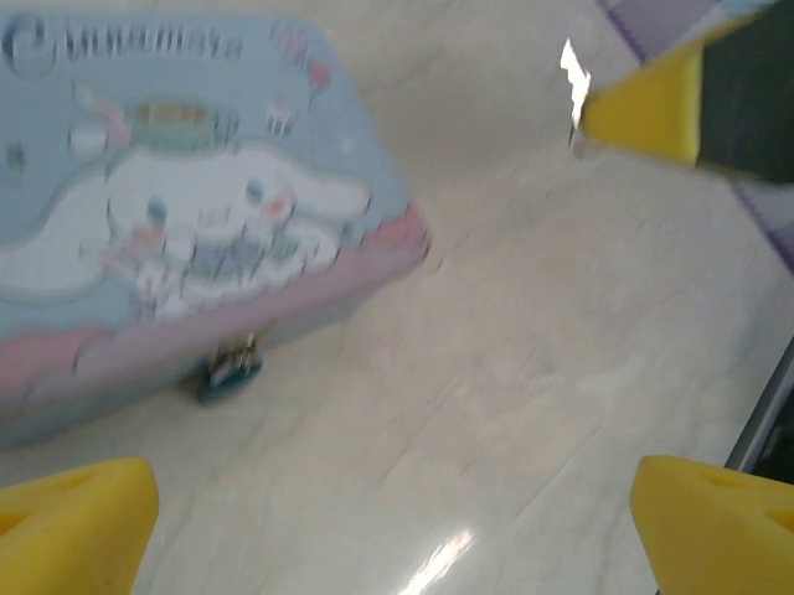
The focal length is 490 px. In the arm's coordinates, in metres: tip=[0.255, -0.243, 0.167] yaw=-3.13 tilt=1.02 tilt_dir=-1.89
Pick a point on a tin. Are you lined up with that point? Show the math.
Tin: at (187, 223)
Where the gripper would land if it went straight down: (238, 520)
Error right in the image ≈ -0.044 m
Error up in the image ≈ 0.086 m
Image right, in the arm's axes = (cos(yaw), sin(yaw)) = (cos(-3.13), sin(-3.13)) = (-1.000, -0.012)
Image up, in the arm's axes = (-sin(yaw), cos(yaw)) = (0.012, -1.000)
Move = error right * image right + error up * image up = -0.044 * (-1.000, -0.012) + 0.086 * (0.012, -1.000) = (0.045, -0.085) m
New position = tip + move = (0.255, -0.243) + (0.045, -0.085) = (0.300, -0.328) m
Distance to move = sqrt(0.045^2 + (-0.085)^2) = 0.096 m
Lined up (within 0.02 m)? 0.096 >= 0.02, so no
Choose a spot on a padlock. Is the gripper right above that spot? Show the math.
Padlock: at (232, 367)
Where the gripper would land if it went straight down: (238, 520)
Error right in the image ≈ -0.016 m
Error up in the image ≈ 0.054 m
Image right, in the arm's axes = (cos(yaw), sin(yaw)) = (cos(-3.13), sin(-3.13)) = (-1.000, -0.012)
Image up, in the arm's axes = (-sin(yaw), cos(yaw)) = (0.012, -1.000)
Move = error right * image right + error up * image up = -0.016 * (-1.000, -0.012) + 0.054 * (0.012, -1.000) = (0.017, -0.054) m
New position = tip + move = (0.255, -0.243) + (0.017, -0.054) = (0.272, -0.297) m
Distance to move = sqrt(0.017^2 + (-0.054)^2) = 0.057 m
Lined up (within 0.02 m)? 0.057 >= 0.02, so no
